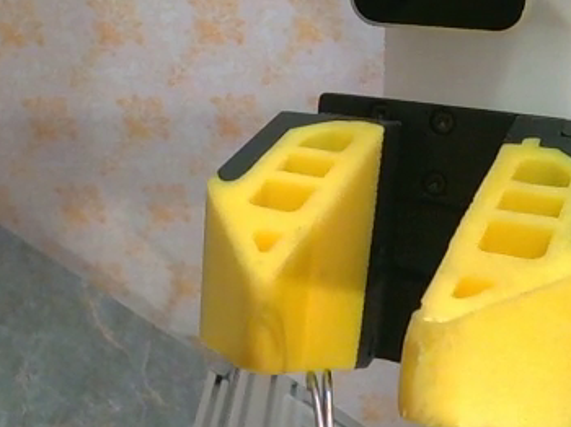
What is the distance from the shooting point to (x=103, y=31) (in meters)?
0.624

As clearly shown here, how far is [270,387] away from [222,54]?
37.5 cm

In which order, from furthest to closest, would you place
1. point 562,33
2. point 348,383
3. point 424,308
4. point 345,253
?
point 348,383
point 562,33
point 345,253
point 424,308

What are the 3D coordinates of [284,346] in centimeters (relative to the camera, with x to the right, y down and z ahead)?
(0.0, 2.1, 10.2)

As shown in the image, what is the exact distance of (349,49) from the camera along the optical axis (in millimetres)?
611

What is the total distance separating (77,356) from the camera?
58.8 cm

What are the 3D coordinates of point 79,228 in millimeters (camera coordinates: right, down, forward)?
(-223, 18, 713)

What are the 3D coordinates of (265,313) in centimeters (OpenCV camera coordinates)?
(-0.3, 1.5, 9.5)

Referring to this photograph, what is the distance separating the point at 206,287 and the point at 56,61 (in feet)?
1.906

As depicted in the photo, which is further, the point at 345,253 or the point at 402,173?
the point at 402,173

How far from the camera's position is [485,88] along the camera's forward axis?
155 millimetres

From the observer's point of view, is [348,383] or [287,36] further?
[348,383]

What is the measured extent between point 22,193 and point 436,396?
0.686 metres

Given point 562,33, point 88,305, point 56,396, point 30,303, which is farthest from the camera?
point 88,305

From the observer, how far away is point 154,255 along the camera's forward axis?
0.719m

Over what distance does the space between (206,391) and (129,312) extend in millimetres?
116

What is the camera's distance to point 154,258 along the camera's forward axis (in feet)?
2.366

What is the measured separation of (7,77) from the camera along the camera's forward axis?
65.0 centimetres

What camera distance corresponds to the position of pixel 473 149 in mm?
151

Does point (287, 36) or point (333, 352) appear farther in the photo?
point (287, 36)

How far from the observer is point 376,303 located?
0.160m

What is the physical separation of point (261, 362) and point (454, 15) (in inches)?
3.65

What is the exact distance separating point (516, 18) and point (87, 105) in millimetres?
574
